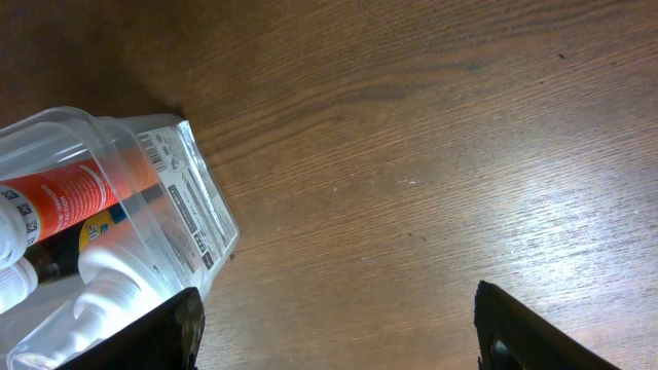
| the container near (160, 253) sideways correction | Left: 8.5 cm. |
| jaw tips to the container near (160, 253) forward along the approach axis | 6.8 cm. |
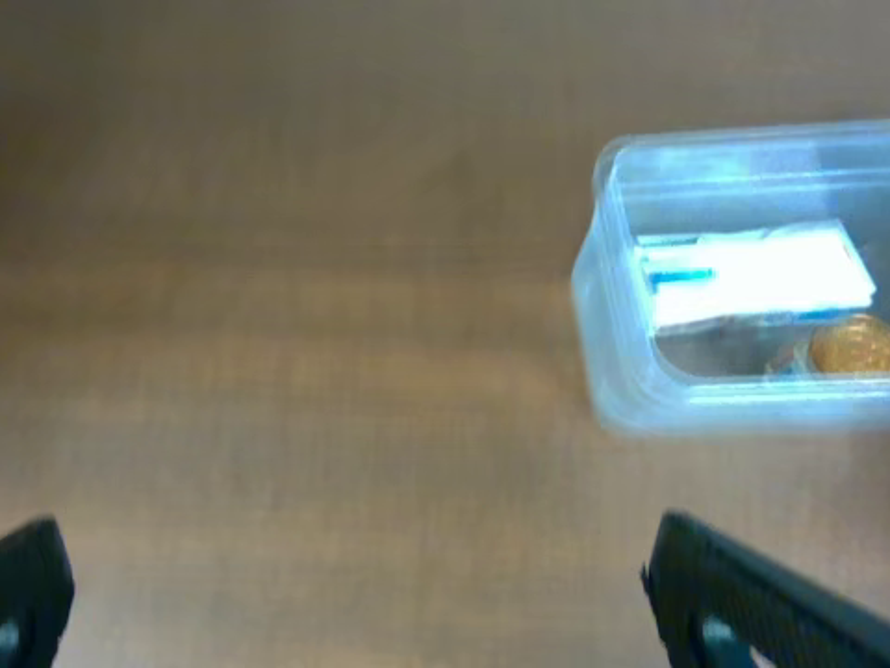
| the container near (740, 193) sideways correction | Right: 20.3 cm. |
| jaw tips to the container near (740, 193) forward along the approach axis | 25.5 cm. |
